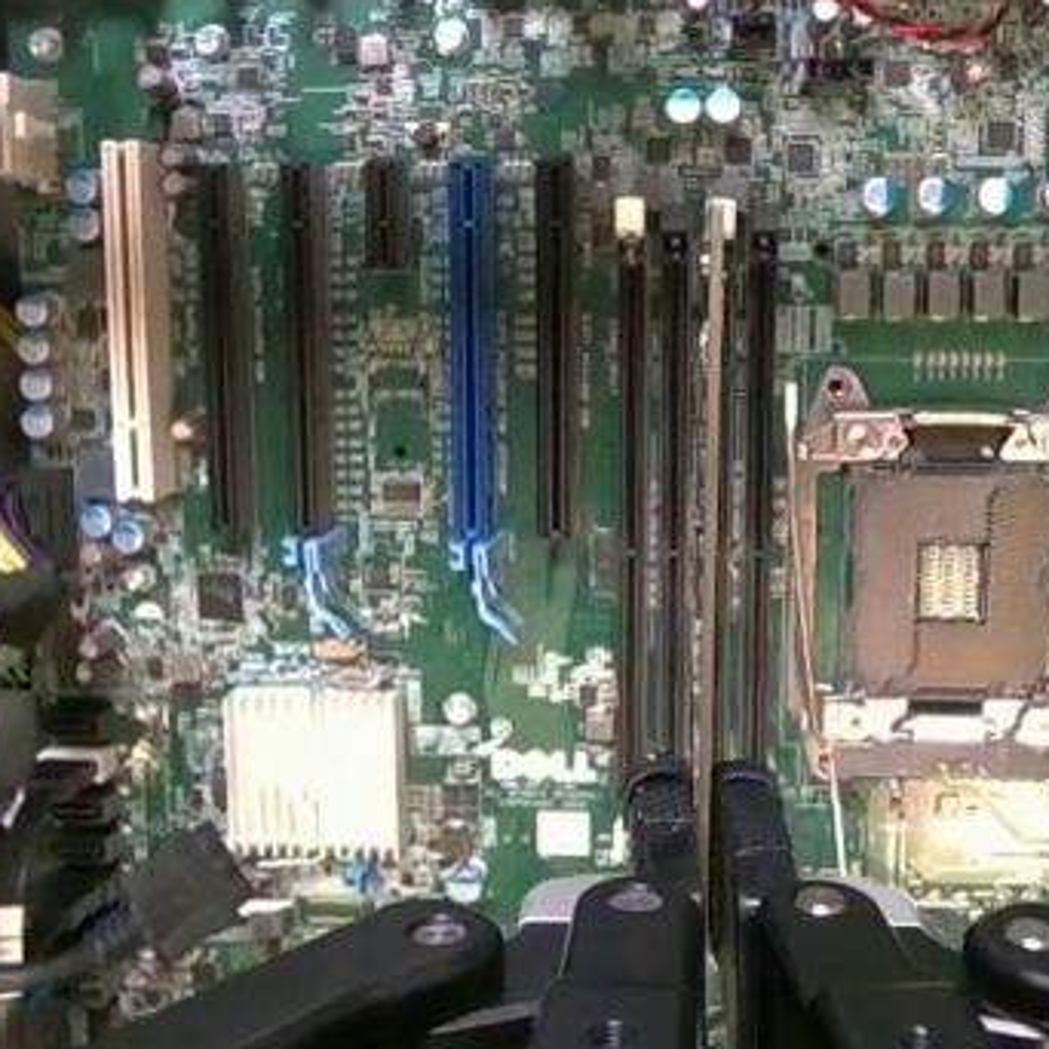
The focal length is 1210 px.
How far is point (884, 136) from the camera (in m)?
0.283
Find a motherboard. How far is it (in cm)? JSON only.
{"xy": [384, 161], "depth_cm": 28.6}
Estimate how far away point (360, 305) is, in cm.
29.6
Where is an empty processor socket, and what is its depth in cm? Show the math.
Pixel: (955, 572)
Endpoints: (953, 409), (953, 756)
Apparent size = 756 - 409 = 347 px
Physical size ≈ 8.4 cm
Distance from the camera = focal length * physical size / apparent size = 1210 * 8.4 / 347 = 29.3 cm
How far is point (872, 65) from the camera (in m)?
0.273
